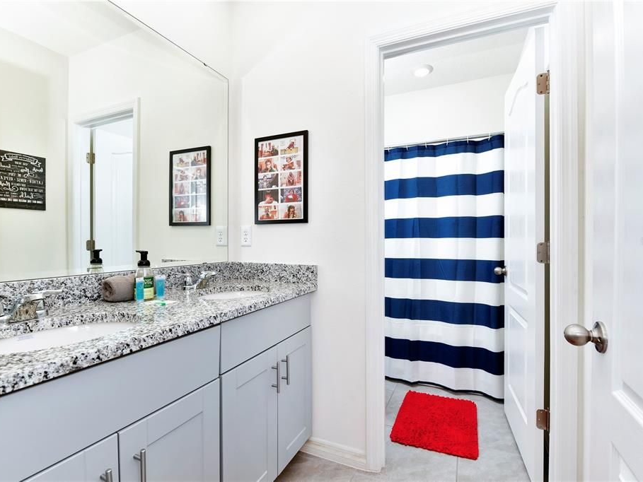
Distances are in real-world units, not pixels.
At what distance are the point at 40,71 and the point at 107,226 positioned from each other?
1.93 feet

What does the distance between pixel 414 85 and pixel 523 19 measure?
136 cm

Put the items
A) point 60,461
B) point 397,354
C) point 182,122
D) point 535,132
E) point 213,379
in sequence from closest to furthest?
point 60,461 < point 213,379 < point 535,132 < point 182,122 < point 397,354

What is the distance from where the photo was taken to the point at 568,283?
1.26 metres

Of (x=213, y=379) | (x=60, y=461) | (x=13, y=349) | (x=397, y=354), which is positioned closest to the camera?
(x=60, y=461)

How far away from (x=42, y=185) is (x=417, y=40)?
166 centimetres

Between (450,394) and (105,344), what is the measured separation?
241 cm

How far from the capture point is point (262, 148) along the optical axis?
73.2 inches

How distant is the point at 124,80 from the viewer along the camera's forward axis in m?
1.41

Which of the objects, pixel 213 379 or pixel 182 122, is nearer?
pixel 213 379

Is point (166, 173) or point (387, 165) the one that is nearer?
point (166, 173)

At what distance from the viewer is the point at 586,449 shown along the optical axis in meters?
1.18

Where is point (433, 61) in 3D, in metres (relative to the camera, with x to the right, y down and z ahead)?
(0.80, -1.29, 2.33)

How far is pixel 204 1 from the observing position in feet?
5.95

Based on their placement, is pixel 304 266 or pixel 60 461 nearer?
pixel 60 461

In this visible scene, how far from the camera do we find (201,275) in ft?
5.37

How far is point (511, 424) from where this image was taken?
186 cm

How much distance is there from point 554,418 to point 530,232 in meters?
0.77

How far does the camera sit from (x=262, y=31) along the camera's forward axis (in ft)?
6.20

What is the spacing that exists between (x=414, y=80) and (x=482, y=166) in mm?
872

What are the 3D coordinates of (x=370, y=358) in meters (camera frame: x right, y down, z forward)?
(0.24, 0.58, 1.58)

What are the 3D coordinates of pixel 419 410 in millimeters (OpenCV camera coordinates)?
(648, 1127, 2155)

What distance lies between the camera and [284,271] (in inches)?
69.9
